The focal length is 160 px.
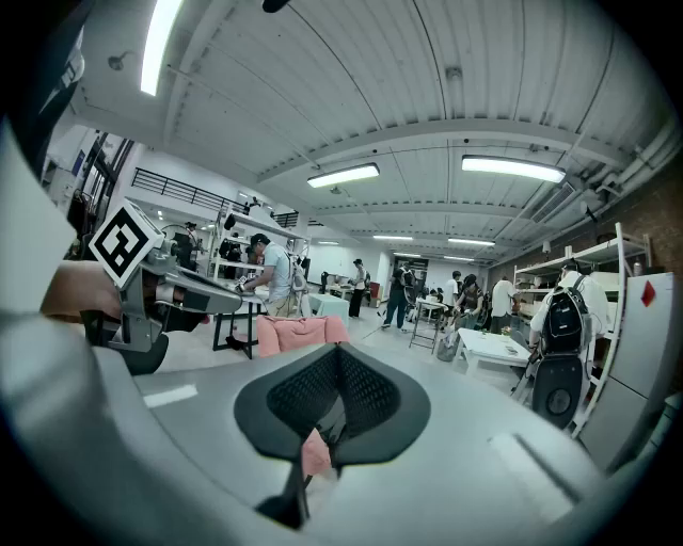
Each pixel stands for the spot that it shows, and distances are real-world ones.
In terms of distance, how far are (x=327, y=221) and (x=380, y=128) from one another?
3.47 meters

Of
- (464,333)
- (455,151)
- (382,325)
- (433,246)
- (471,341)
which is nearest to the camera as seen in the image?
(471,341)

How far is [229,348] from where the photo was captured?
168.0cm

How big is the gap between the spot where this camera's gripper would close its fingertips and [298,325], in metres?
0.98

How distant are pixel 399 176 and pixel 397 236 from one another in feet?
7.99

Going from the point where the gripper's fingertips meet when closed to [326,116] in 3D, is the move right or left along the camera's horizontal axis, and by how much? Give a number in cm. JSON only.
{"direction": "left", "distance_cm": 15.6}

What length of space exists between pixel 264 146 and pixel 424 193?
9.798ft

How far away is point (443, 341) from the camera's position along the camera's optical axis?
2393 mm

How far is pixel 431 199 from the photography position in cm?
289.7

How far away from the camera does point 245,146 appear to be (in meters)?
2.08

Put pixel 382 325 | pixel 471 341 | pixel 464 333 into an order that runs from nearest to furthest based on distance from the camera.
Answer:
pixel 471 341, pixel 464 333, pixel 382 325

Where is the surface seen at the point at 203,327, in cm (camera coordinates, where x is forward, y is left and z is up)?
(192.4, 208.0, -94.6)

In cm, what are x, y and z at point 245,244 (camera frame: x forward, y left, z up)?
(273.0, 174.3, 39.8)

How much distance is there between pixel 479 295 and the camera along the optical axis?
2.37 metres

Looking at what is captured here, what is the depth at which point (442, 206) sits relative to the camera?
2853 millimetres

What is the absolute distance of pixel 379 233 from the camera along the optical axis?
5457 millimetres

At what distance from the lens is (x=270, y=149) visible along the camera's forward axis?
2.18 m

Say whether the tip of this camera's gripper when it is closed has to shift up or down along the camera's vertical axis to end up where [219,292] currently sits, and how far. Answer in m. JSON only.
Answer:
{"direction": "up", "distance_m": 0.021}

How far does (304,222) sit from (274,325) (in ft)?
12.63

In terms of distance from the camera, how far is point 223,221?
8.130ft

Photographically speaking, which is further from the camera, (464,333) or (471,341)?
(464,333)

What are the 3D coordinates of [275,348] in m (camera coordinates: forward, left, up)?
(0.820, 0.363, -0.468)

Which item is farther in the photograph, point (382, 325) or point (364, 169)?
point (382, 325)

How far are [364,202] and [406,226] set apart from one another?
5.974 ft

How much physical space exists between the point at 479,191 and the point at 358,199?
2.53 metres

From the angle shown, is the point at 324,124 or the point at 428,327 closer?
the point at 324,124

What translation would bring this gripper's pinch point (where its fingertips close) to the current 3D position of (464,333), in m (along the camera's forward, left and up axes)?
(1.293, -1.356, -0.673)
